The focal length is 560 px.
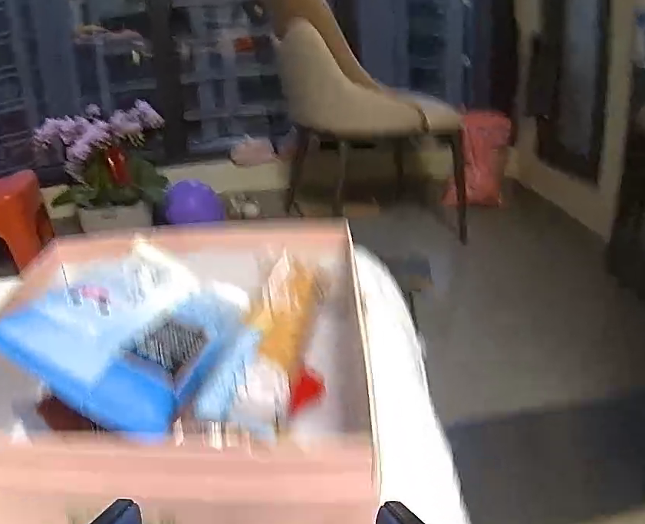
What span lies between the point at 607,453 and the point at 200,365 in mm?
1018

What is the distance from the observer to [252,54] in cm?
223.5

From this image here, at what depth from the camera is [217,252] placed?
370 mm

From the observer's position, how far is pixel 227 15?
84.63 inches

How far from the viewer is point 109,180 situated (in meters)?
1.820

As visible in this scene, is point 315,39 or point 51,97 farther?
point 51,97

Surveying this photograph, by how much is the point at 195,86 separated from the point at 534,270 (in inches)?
57.60

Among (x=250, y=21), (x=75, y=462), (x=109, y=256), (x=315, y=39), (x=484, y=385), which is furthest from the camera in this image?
(x=250, y=21)

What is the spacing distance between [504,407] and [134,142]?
55.90 inches

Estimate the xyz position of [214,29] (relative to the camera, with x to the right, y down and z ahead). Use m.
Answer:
(-0.402, -0.954, 2.157)

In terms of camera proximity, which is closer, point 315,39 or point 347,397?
point 347,397

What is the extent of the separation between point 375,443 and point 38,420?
0.536ft

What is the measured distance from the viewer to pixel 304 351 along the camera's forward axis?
0.282 metres

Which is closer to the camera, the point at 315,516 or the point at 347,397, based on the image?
the point at 315,516

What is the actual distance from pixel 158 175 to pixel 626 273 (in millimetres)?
1582

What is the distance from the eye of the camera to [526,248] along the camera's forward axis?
1.859 meters

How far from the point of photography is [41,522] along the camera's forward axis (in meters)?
0.207

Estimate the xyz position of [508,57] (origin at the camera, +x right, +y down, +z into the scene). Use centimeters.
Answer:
(81.1, -90.5, 228.9)

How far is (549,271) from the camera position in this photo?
170.8cm

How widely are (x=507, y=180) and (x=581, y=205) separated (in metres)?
0.478

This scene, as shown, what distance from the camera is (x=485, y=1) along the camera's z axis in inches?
89.85

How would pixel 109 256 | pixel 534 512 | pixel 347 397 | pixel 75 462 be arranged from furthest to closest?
1. pixel 534 512
2. pixel 109 256
3. pixel 347 397
4. pixel 75 462

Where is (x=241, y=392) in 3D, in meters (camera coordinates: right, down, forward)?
(-0.033, 0.053, 0.227)
